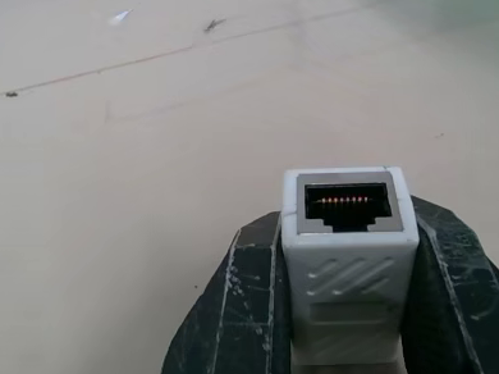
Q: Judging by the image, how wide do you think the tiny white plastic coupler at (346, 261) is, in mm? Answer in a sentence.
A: Edge to edge, the tiny white plastic coupler at (346, 261) spans 19 mm.
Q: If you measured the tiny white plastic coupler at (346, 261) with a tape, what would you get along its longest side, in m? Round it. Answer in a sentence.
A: The actual length of the tiny white plastic coupler at (346, 261) is close to 0.04 m.
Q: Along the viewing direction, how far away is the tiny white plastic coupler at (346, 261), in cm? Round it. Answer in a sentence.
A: The distance from the camera to the tiny white plastic coupler at (346, 261) is 8 cm.
